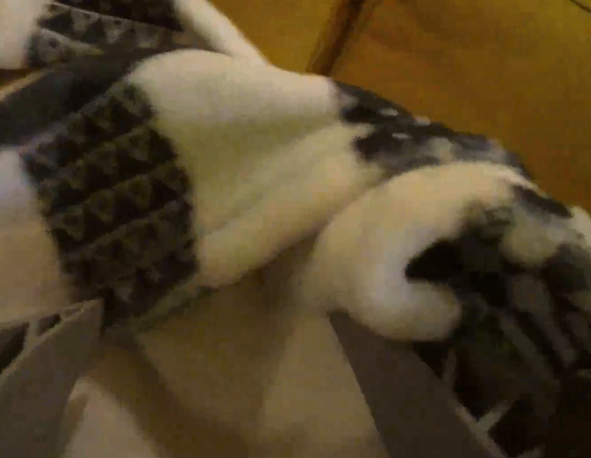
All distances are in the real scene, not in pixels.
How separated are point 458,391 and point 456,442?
0.01 meters

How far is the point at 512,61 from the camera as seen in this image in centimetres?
44.8

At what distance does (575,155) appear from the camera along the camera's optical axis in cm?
43.6

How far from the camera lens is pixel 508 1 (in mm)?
449

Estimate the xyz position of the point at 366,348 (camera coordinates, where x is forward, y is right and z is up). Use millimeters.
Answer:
(111, 18, -29)

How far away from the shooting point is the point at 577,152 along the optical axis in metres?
0.43

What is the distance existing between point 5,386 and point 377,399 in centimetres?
8.0

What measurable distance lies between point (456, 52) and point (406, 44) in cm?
5.6

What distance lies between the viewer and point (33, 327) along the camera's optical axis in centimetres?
8.4

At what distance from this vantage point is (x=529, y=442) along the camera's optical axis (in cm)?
7.8

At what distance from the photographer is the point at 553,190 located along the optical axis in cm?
44.4

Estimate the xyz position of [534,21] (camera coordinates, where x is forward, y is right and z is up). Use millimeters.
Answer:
(444, 258, 214)

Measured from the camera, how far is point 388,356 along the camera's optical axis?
0.10 m

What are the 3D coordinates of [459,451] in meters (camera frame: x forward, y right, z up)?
(0.082, 0.031, -0.041)

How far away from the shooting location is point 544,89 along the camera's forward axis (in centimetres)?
44.1

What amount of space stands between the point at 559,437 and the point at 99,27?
16.2cm

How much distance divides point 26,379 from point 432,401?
80mm
